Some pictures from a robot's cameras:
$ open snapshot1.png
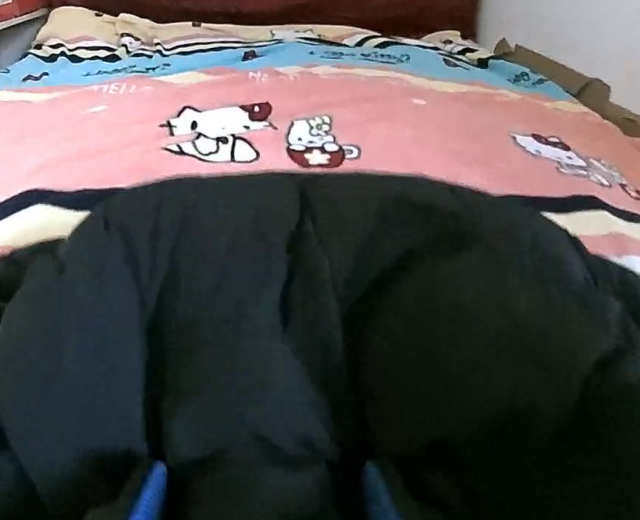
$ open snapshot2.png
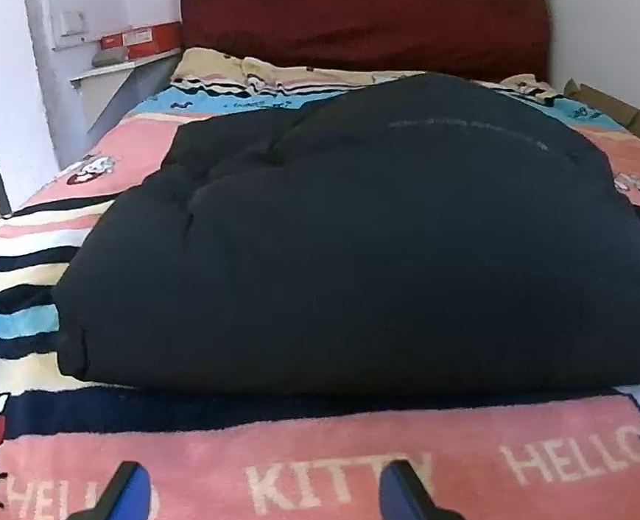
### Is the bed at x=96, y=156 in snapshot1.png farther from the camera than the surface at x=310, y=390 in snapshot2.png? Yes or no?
yes

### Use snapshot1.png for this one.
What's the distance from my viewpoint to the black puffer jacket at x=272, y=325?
~13 centimeters

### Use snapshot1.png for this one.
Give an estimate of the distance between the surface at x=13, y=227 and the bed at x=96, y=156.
~15 centimeters

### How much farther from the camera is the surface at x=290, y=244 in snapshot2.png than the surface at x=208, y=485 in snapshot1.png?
14 centimeters

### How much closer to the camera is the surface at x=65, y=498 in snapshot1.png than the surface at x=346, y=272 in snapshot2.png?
14 centimeters

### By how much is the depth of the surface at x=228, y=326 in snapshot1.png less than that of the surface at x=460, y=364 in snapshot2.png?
11 centimeters

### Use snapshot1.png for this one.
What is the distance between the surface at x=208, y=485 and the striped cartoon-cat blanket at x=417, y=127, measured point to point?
~61 centimeters

